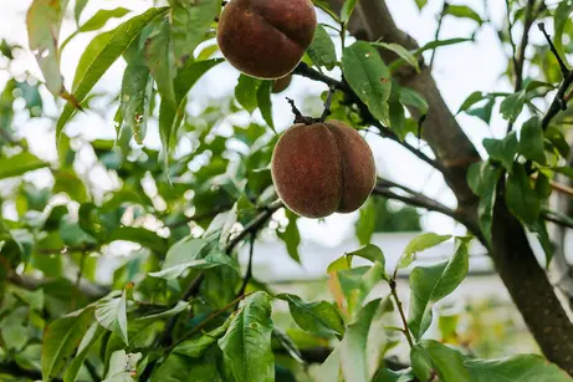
[request] How wide is the small unripe fruit at (323, 169) from the gripper's point of view (centimetres)? Leave out the unit.
[reply] 6.3
[request] closer to camera: the green leaf at (56, 11) or the fruit stem at (312, 118)?
[reply] green leaf
[request] Quick check: how far is the green leaf at (56, 11) from the fruit stem at (312, 118) (centimetres)? Leave out the unit.
[reply] 24.0
[request] I'd like the distance from the camera to the small unripe fruit at (323, 169). Answer in centimetres. Leave out the unit.
[reply] 76.6
